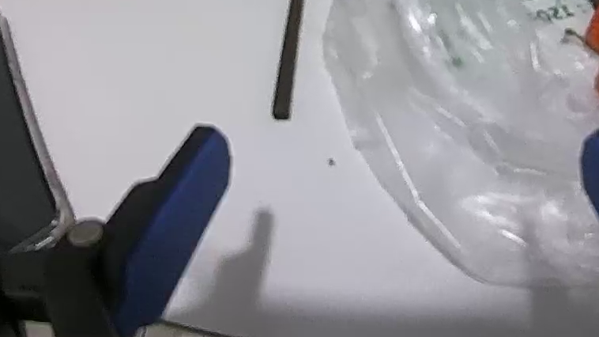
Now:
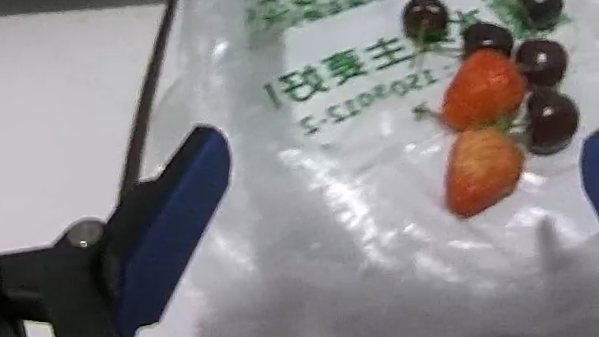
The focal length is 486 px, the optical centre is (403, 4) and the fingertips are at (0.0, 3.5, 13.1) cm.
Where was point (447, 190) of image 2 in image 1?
out of view
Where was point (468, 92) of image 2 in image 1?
out of view
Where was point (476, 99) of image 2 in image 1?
out of view
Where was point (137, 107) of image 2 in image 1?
[289, 5]
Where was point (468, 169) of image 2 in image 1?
out of view
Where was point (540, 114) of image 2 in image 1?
out of view
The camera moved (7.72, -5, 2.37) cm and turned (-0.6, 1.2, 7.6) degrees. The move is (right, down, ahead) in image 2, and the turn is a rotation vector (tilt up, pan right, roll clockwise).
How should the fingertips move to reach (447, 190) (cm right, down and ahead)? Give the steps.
Same point in image 1: out of view, so can't triangulate
Estimated depth: about 19.2 cm
Right of the camera: about 1.9 cm
Down from the camera: about 7.8 cm
From the fingertips = (right, down, depth) - fingertips = (1.9, 7.8, 19.2) - (0.0, 3.5, 13.1) = (1.9, 4.3, 6.1) cm
Would the fingertips close on that exact spot? no
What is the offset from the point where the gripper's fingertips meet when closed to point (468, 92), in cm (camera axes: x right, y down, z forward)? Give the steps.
Same point in image 1: out of view, so can't triangulate
Estimated depth: about 21.6 cm
Right of the camera = (x - centre x) * depth / focal length = (468 - 403) * 21.6 / 486 = 2.9 cm
Down from the camera = (y - centre y) * depth / focal length = (92 - 4) * 21.6 / 486 = 3.9 cm
From the fingertips = (right, down, depth) - fingertips = (2.9, 3.9, 21.6) - (0.0, 3.5, 13.1) = (2.9, 0.4, 8.5) cm
Would the fingertips close on that exact spot? no
